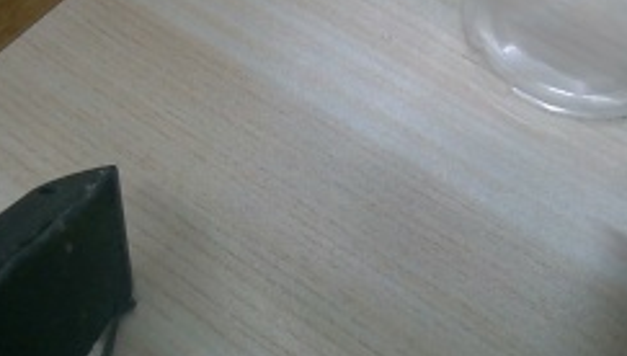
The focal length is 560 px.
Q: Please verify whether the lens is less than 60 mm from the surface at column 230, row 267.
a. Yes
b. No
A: b.
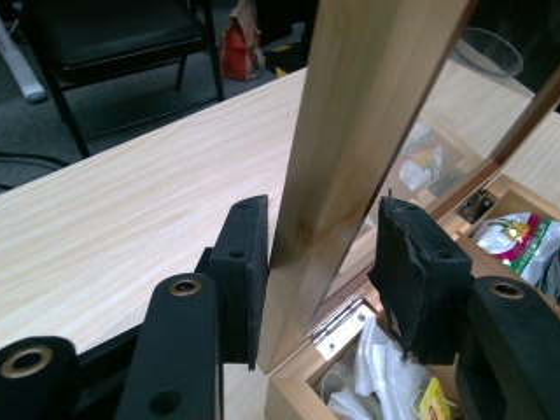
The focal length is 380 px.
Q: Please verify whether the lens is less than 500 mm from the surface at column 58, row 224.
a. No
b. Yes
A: b.
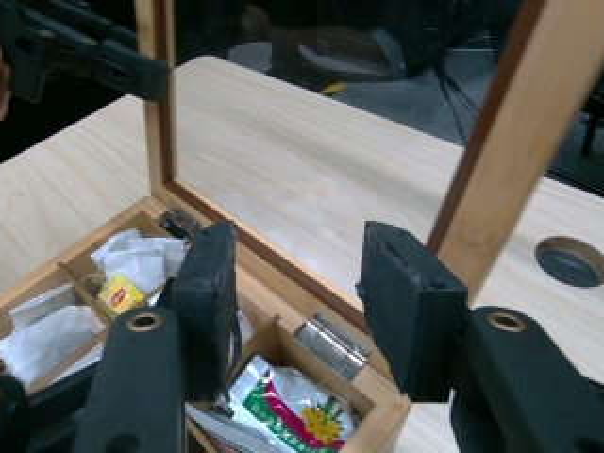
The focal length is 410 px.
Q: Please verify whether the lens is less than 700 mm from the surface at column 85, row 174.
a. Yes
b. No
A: a.
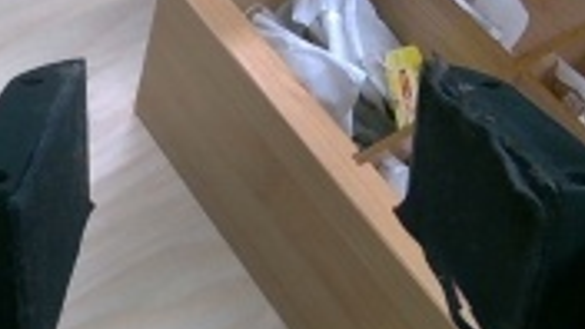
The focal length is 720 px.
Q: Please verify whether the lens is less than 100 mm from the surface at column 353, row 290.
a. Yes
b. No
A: b.
